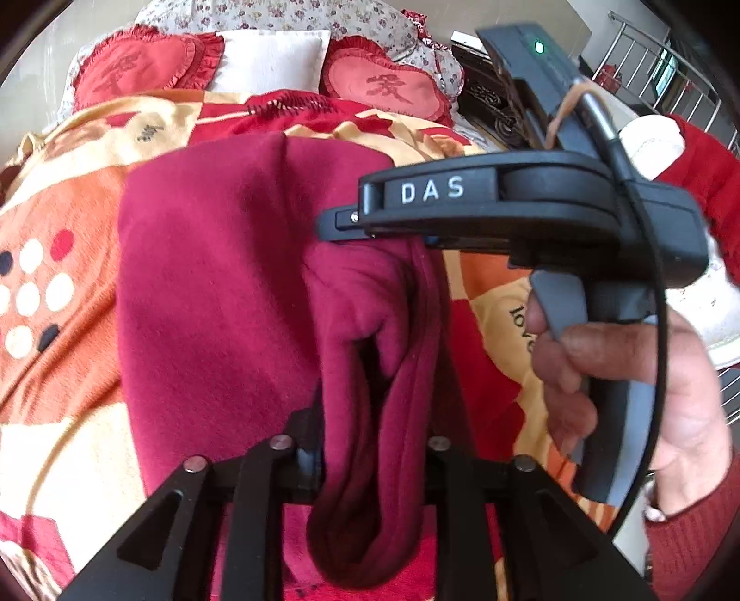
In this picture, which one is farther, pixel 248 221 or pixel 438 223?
pixel 248 221

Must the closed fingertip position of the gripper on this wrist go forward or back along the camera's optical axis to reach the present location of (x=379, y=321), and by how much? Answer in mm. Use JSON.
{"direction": "back", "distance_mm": 37}

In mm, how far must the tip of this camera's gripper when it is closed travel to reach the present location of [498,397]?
149

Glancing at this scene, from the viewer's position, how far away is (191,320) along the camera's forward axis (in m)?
0.106

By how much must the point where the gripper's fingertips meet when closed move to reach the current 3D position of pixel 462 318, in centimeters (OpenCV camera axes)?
(9.3, -3.3, 10.9)

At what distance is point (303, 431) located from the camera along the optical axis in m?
0.082

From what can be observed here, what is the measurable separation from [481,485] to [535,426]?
0.201 metres

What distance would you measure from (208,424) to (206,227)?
0.086 m

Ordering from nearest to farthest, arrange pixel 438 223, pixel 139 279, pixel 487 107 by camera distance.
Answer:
pixel 438 223 < pixel 139 279 < pixel 487 107

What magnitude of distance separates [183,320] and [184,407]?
37mm

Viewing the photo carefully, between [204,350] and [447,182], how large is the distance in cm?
10.6

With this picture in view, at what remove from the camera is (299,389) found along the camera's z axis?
0.106 metres

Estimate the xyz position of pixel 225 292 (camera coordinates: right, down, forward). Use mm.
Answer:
(-56, -10, 111)

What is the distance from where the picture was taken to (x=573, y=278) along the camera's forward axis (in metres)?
0.080

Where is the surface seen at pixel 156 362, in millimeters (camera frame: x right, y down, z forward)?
(-83, 19, 95)

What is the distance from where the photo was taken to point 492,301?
267mm

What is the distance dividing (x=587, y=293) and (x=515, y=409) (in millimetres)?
167

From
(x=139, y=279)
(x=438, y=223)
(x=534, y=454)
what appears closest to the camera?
(x=438, y=223)

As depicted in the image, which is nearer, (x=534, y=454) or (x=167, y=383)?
(x=167, y=383)

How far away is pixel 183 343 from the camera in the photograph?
10.2cm

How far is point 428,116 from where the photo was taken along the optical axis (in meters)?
0.626

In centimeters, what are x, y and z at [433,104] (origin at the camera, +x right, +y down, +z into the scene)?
(21.8, -61.2, 62.9)

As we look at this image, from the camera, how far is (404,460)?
0.233 feet

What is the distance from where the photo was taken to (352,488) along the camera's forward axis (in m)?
0.071

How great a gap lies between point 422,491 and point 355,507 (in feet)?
0.067

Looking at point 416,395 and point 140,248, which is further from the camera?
point 140,248

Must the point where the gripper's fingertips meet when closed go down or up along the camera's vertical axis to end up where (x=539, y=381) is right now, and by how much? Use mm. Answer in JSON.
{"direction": "down", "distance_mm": 27}
